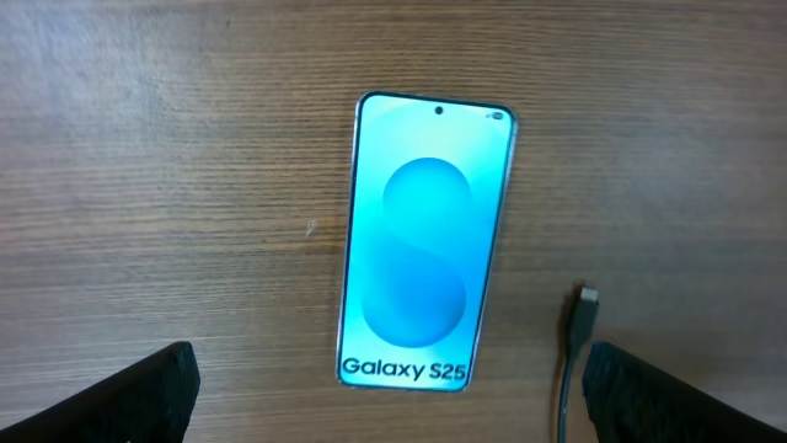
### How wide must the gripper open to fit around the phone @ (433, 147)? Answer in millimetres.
Probably around 70mm.

